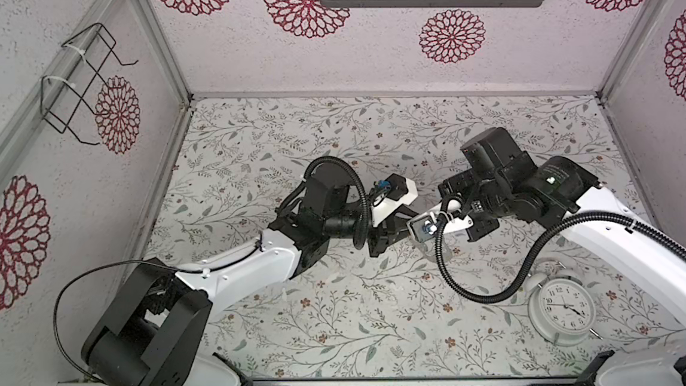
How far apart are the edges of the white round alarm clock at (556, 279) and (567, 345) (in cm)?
11.4
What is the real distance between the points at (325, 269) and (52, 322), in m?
0.53
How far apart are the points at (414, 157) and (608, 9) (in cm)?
59.5
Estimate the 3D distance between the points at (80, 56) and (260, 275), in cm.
55.0
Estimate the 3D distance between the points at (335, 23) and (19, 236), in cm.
75.7
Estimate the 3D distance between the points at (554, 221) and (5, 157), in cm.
75.2
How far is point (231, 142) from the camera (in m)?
1.14
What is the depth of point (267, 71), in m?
1.22
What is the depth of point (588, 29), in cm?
113.1
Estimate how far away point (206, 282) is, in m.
0.48
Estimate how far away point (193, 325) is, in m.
0.44
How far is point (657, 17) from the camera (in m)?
1.06
